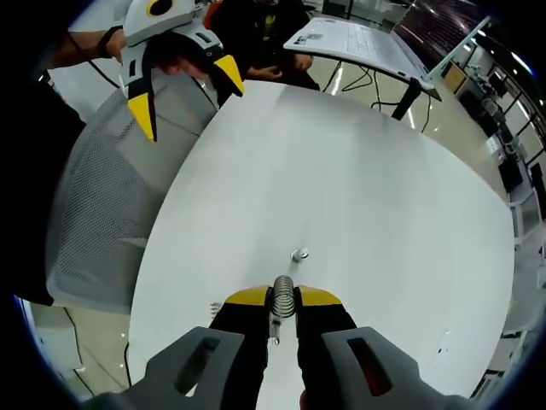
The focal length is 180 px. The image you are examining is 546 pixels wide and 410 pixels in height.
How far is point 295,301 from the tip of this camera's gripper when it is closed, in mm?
26

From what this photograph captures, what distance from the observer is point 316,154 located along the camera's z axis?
28.4cm

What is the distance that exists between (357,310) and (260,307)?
0.628 ft

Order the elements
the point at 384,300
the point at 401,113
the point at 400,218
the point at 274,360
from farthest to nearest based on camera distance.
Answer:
the point at 401,113 → the point at 400,218 → the point at 384,300 → the point at 274,360

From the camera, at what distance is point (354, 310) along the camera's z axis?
0.675 ft

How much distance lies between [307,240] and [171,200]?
221 mm

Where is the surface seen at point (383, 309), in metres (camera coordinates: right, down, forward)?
(0.152, 0.148, 0.204)

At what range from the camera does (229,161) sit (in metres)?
0.277

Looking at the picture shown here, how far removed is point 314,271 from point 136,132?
362 millimetres

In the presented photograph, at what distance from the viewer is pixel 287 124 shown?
0.305 m

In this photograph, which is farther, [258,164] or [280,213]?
[258,164]

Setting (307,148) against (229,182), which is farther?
(307,148)

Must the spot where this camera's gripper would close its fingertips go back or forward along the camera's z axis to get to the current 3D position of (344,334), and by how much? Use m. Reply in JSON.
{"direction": "back", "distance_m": 0.072}

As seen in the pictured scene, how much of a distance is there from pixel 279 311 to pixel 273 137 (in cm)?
27.1

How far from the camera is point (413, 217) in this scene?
0.822ft

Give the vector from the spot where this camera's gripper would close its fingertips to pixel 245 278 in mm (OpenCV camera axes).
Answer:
(-49, 29, 95)

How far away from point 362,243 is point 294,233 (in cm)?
9.9

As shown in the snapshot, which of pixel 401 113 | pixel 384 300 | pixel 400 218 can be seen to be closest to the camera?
pixel 384 300

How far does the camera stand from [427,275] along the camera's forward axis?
0.217m

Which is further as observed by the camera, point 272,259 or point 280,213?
point 280,213

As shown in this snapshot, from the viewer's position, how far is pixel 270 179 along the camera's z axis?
0.876 feet

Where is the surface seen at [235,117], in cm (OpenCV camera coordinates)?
(-8.6, -17.7, 31.2)

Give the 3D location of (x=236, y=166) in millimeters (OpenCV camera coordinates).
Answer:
(-68, -67, 274)

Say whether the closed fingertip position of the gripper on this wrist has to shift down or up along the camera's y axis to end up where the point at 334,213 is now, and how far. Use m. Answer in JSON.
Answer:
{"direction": "up", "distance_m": 0.054}

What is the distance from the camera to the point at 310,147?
0.289 meters

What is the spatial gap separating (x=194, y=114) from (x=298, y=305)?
1.189 ft

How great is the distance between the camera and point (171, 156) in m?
0.292
